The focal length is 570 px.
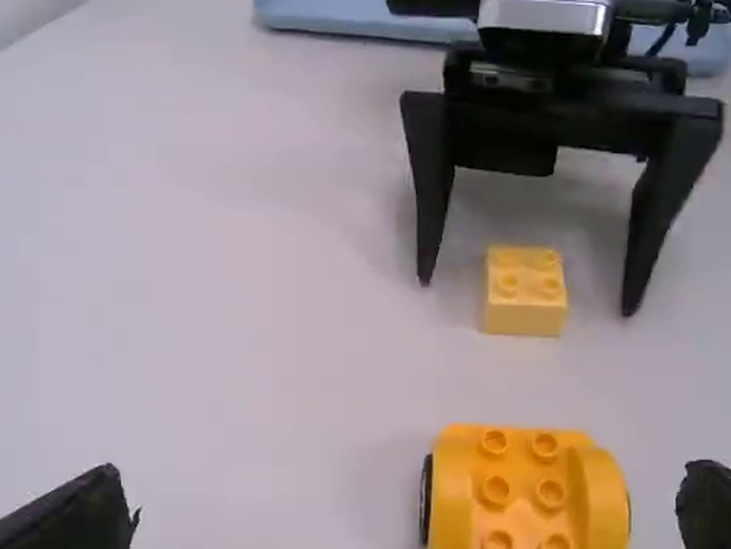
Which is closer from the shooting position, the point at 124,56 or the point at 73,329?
the point at 73,329

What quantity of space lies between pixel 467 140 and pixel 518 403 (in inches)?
5.13

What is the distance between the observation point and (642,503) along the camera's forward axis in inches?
7.25

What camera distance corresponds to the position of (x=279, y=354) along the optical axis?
23.5cm

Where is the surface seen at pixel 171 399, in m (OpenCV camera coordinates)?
(-0.074, 0.048, 0.220)

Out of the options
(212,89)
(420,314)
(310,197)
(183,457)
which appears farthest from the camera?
(212,89)

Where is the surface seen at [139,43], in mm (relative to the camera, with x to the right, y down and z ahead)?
(-177, -182, 461)

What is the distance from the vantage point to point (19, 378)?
230mm

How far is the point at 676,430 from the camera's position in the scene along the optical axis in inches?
7.98

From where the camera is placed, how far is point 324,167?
330 mm

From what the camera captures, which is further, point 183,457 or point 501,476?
point 183,457

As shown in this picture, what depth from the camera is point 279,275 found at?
26.8cm

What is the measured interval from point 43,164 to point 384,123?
0.661 ft

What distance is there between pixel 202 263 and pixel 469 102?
5.70 inches

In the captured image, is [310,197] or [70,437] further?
[310,197]

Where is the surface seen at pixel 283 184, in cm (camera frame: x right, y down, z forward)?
(-4.5, -4.9, 31.9)

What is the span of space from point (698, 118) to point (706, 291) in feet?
0.272

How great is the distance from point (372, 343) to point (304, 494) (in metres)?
0.068

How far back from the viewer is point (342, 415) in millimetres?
213

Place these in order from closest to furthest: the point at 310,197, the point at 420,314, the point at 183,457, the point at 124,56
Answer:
1. the point at 183,457
2. the point at 420,314
3. the point at 310,197
4. the point at 124,56

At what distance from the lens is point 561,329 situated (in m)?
0.232

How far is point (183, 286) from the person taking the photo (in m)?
0.264

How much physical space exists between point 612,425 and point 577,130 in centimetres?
12.6
